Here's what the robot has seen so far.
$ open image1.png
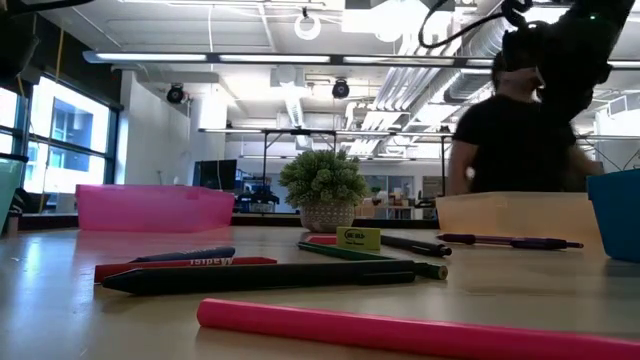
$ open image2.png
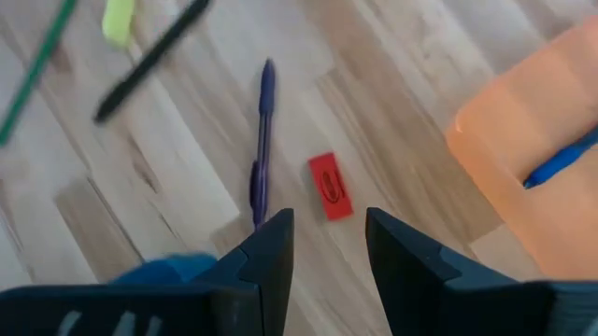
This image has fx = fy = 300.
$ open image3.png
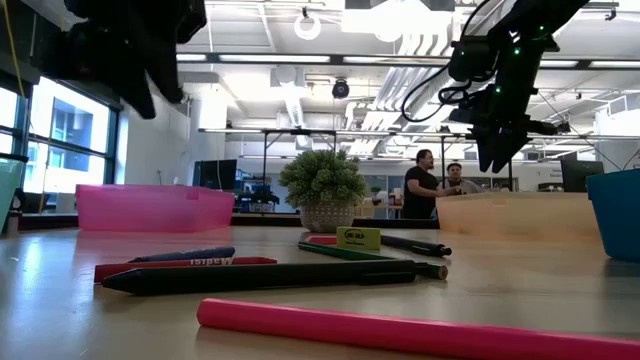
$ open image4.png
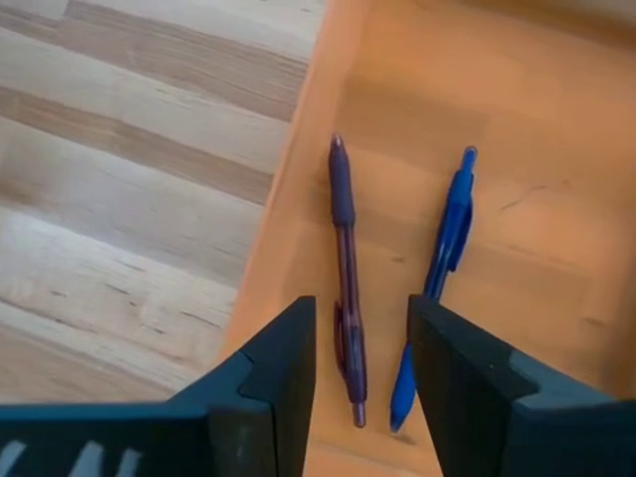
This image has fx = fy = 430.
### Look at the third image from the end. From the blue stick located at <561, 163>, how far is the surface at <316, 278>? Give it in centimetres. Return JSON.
{"answer_cm": 19.5}

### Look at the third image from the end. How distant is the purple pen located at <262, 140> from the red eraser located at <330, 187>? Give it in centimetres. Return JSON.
{"answer_cm": 6.4}

